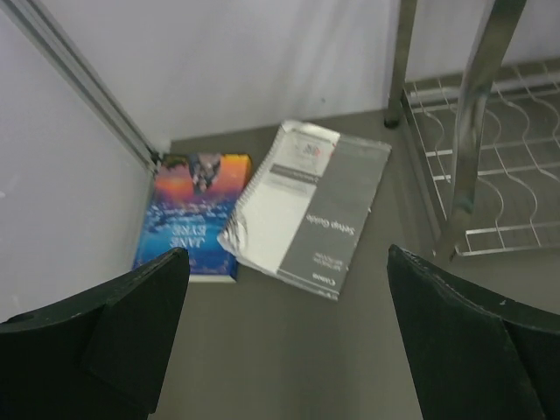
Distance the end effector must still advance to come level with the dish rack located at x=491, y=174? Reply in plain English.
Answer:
Looks like 24.6 centimetres.
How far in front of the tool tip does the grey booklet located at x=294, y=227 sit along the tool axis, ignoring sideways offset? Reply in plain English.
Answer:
Roughly 21.8 centimetres ahead of the tips.
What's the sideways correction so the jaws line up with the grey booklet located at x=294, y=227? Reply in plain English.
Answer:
Probably 1.1 centimetres right.
